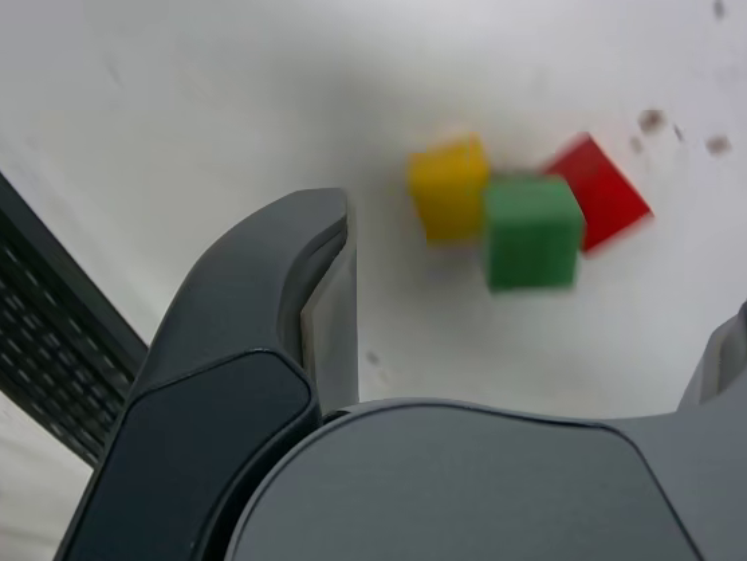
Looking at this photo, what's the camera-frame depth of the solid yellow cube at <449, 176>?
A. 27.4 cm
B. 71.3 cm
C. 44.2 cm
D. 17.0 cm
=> A
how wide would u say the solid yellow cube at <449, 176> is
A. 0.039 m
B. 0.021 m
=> A
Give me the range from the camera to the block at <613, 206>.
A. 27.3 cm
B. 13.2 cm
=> A
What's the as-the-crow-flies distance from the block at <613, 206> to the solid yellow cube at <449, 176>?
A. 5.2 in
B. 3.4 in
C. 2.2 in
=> B
